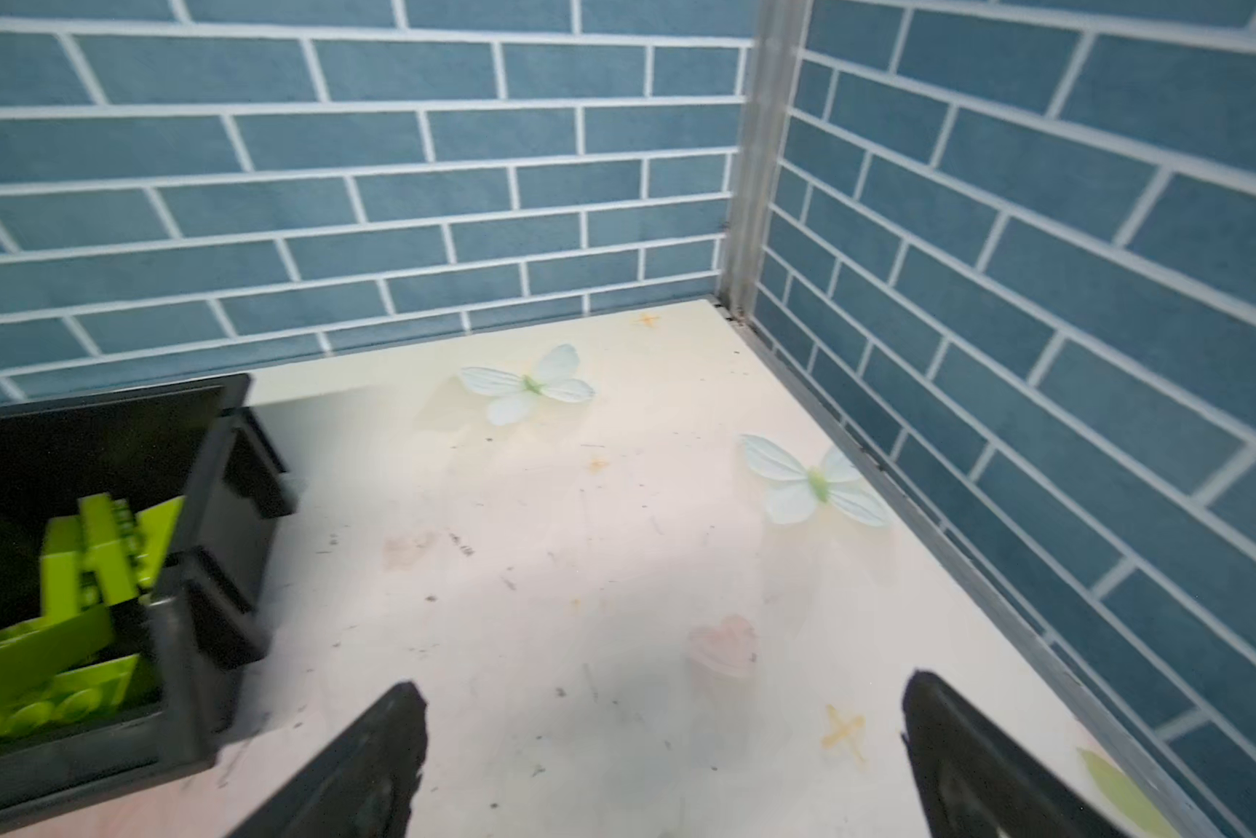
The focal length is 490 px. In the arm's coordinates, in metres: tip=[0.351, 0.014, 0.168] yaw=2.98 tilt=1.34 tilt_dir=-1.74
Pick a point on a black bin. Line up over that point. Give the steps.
Black bin: at (97, 418)
Spot straight below the gripper: below the image
Gap right in the image ≈ -0.298 m
Gap up in the image ≈ 0.167 m
Image right, in the arm's axes = (cos(yaw), sin(yaw)) = (cos(2.98), sin(2.98)) = (-0.987, 0.161)
Image up, in the arm's axes = (-sin(yaw), cos(yaw)) = (-0.161, -0.987)
Move = gap right × image right + gap up × image up = -0.298 × (-0.987, 0.161) + 0.167 × (-0.161, -0.987) = (0.267, -0.213) m
Goal = tip + move = (0.351, 0.014) + (0.267, -0.213) = (0.618, -0.199) m
Distance to move = √(0.267² + (-0.213)²) = 0.342 m
Already lined up (within 0.02 m)? 0.342 ≥ 0.02, so no
